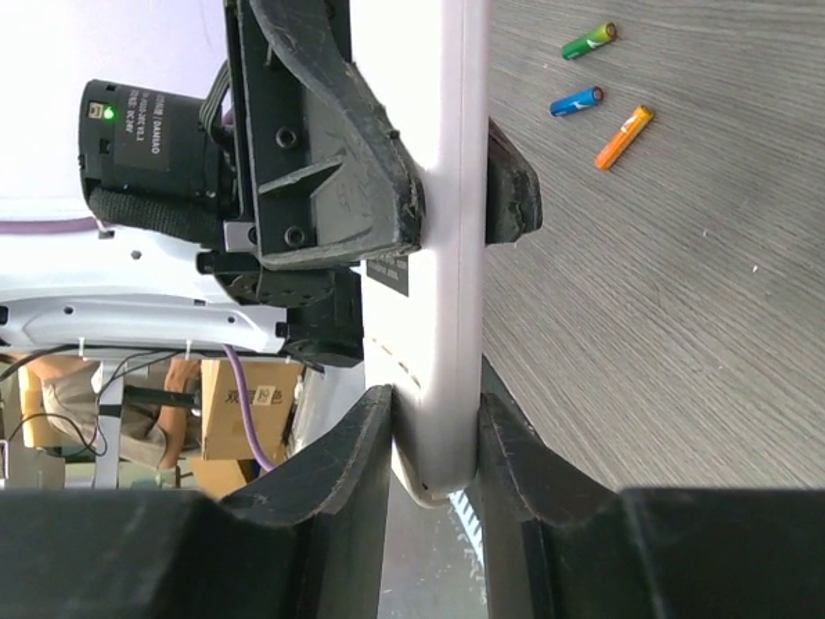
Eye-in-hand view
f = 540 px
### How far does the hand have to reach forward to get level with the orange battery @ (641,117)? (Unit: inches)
8.1 in.

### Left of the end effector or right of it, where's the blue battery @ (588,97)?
Right.

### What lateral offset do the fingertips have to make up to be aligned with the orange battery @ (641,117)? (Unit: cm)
Right 11.3 cm.

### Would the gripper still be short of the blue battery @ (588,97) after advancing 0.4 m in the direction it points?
No.

